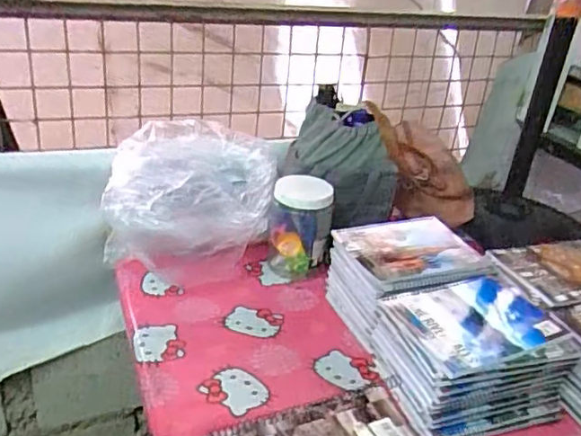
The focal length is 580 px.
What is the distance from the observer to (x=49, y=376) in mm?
1096

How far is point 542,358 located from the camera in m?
0.69

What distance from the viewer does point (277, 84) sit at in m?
1.12

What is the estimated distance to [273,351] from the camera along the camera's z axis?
0.82 m

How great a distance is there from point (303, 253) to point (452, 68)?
57.2 centimetres

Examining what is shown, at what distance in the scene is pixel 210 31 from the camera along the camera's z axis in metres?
1.03

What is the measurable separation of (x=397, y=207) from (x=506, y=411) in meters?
0.45

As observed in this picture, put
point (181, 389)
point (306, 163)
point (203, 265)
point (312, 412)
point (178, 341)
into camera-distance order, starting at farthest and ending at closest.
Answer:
point (306, 163), point (203, 265), point (178, 341), point (181, 389), point (312, 412)

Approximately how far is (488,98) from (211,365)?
2.938ft

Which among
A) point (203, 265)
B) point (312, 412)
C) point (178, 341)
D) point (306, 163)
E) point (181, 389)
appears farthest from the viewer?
point (306, 163)

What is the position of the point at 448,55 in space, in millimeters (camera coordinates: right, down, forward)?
(332, -341, 1216)

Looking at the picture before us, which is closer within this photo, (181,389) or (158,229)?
(181,389)

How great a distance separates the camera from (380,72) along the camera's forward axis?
3.862 feet

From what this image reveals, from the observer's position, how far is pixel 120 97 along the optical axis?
1011mm

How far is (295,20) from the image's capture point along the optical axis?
105.8cm

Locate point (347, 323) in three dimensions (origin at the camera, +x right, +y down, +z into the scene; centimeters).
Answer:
(8.8, 16.1, 88.8)

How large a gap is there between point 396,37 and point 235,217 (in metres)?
0.53

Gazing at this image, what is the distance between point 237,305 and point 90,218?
323 mm

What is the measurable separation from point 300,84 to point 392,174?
0.26m

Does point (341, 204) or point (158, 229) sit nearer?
point (158, 229)

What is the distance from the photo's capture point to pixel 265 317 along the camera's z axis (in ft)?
2.89

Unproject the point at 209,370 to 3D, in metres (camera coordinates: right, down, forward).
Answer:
(-0.106, 0.201, 0.764)

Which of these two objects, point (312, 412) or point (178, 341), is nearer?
point (312, 412)
